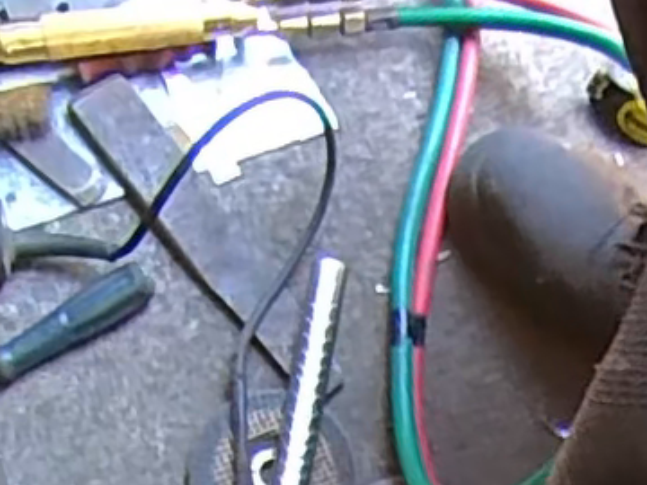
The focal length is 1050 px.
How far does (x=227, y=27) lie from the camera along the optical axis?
2.249 feet

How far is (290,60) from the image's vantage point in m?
0.73

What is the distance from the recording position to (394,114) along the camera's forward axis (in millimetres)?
718

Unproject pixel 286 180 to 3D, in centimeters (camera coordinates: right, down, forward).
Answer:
(-2.4, -4.0, 68.8)

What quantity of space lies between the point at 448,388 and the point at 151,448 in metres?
0.18

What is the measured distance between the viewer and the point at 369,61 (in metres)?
0.73

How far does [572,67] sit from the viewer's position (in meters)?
0.75

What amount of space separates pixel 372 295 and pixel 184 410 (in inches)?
5.53

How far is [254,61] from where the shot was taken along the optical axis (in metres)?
0.73

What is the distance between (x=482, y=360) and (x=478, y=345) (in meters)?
0.01

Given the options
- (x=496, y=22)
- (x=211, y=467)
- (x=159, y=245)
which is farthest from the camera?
(x=496, y=22)

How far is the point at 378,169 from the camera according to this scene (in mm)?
700

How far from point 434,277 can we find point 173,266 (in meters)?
0.17

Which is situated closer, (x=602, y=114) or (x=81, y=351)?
(x=81, y=351)

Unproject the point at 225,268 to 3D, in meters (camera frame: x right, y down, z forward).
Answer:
(-0.061, 0.016, 0.645)

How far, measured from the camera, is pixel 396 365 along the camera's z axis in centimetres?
61.9

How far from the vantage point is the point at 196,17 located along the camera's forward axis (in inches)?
26.74

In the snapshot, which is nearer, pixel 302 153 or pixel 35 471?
pixel 35 471

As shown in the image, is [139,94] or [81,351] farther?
[139,94]

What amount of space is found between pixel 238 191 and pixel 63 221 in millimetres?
112

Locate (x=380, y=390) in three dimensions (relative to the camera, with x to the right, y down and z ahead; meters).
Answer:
(0.034, 0.091, 0.637)

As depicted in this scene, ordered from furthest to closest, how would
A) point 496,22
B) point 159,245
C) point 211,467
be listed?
1. point 496,22
2. point 159,245
3. point 211,467

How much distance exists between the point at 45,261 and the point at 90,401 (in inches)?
3.57
